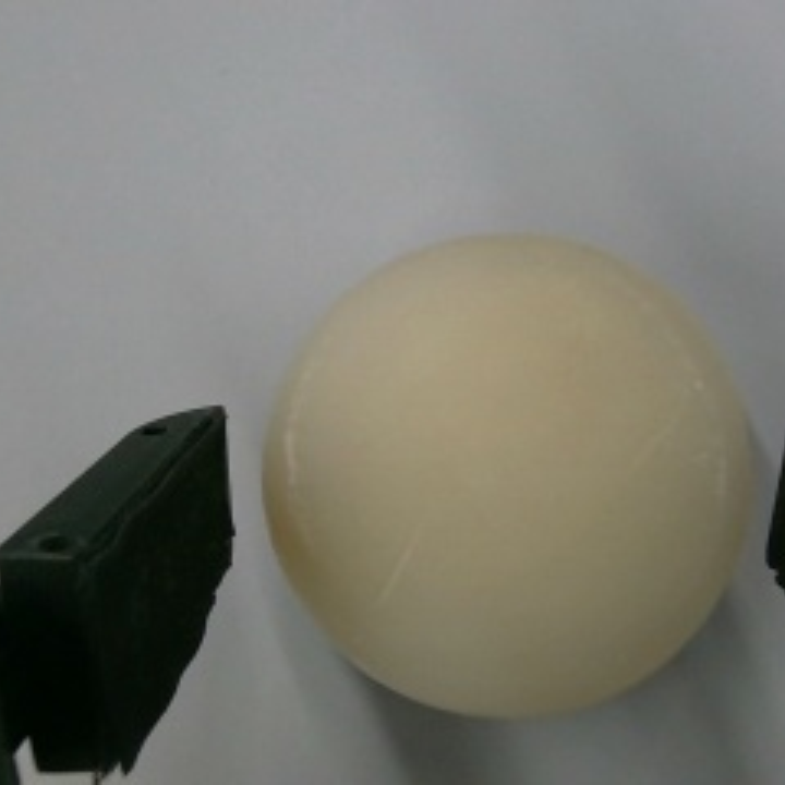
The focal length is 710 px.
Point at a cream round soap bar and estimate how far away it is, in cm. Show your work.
Pixel: (505, 453)
Edges: (266, 475), (750, 475)
Size in the image = 750 - 266 = 484 px
Actual size: about 6.6 cm
Distance from the camera = focal length * actual size / size in the image = 710 * 6.6 / 484 = 9.7 cm
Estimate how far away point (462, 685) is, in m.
0.092
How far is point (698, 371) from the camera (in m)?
0.097
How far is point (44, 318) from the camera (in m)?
0.135
